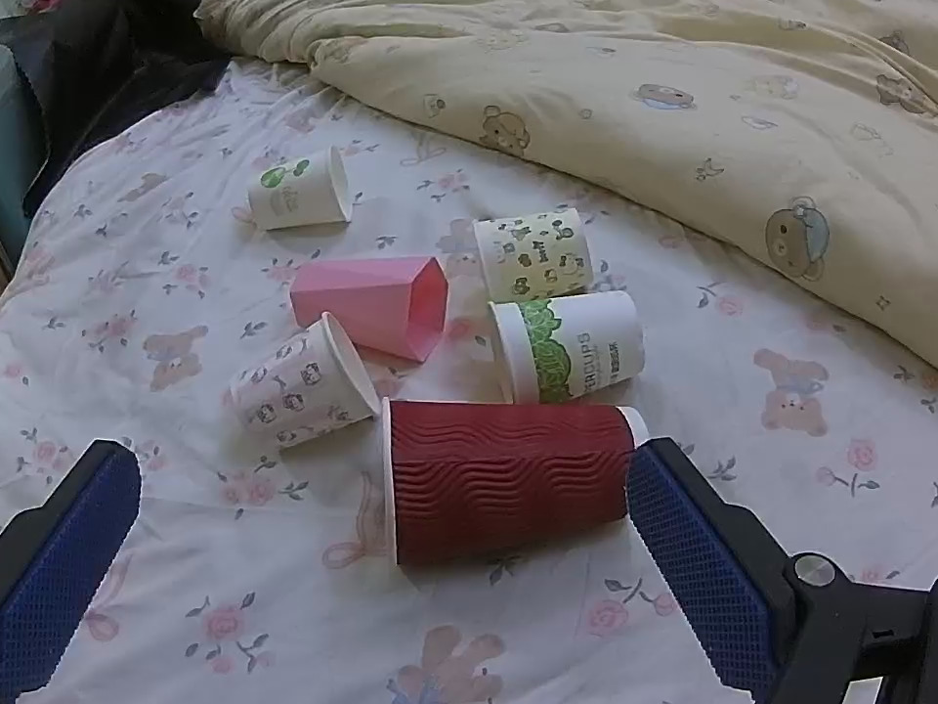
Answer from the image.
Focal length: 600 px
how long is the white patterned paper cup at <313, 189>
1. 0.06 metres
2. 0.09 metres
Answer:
2.
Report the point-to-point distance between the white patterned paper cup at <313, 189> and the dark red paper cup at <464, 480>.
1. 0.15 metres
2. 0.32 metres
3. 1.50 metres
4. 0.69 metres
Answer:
2.
